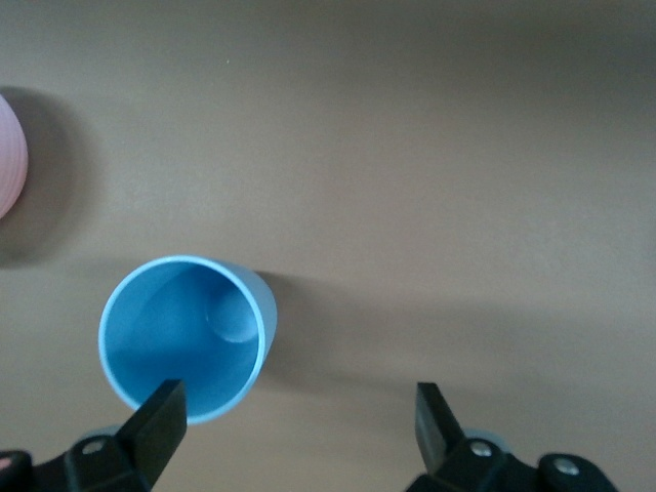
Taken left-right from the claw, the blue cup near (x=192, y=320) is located 8.4 centimeters to the left.
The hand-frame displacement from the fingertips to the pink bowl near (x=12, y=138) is 19.5 centimeters to the left, 11.9 centimeters up and 10.8 centimeters forward.
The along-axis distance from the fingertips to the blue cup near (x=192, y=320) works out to 11.0 centimeters.
